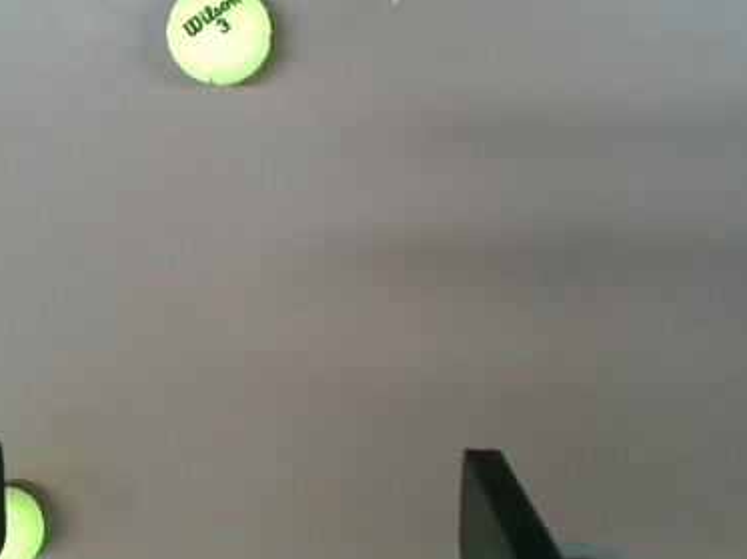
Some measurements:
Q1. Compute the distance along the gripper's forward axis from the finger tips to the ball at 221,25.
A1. About 340 mm.

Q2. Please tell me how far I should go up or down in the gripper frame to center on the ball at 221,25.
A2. Up: 143 mm.

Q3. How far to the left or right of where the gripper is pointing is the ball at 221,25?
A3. Left: 29 mm.

